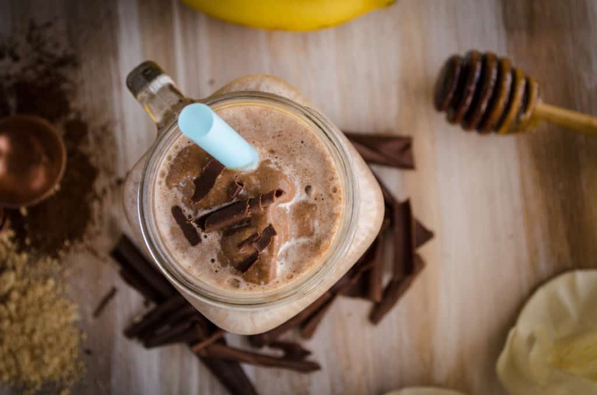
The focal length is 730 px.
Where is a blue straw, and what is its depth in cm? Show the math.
Location: (217, 137)
Endpoints: (182, 109), (256, 167)
Size in pixels = sqrt((256 - 182)^2 + (167 - 109)^2) = 94 px
Real size: about 2.7 cm
Depth = focal length * real size / size in pixels = 730 * 2.7 / 94 = 21.0 cm
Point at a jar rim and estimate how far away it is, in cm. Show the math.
Location: (284, 290)
Endpoints: (158, 267), (348, 154)
Size in pixels = sqrt((348 - 158)^2 + (267 - 154)^2) = 221 px
Real size: about 7.6 cm
Depth = focal length * real size / size in pixels = 730 * 7.6 / 221 = 25.1 cm
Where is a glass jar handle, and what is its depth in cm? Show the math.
Location: (156, 94)
Endpoints: (137, 66), (175, 120)
Size in pixels = sqrt((175 - 137)^2 + (120 - 66)^2) = 66 px
Real size: about 2.4 cm
Depth = focal length * real size / size in pixels = 730 * 2.4 / 66 = 26.5 cm
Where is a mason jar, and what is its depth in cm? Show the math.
Location: (302, 286)
Endpoints: (133, 71), (329, 288)
Size in pixels = sqrt((329 - 133)^2 + (288 - 71)^2) = 292 px
Real size: about 10.2 cm
Depth = focal length * real size / size in pixels = 730 * 10.2 / 292 = 25.5 cm
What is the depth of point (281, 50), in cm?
33.4
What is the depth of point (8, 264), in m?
0.338
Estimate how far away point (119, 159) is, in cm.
33.6
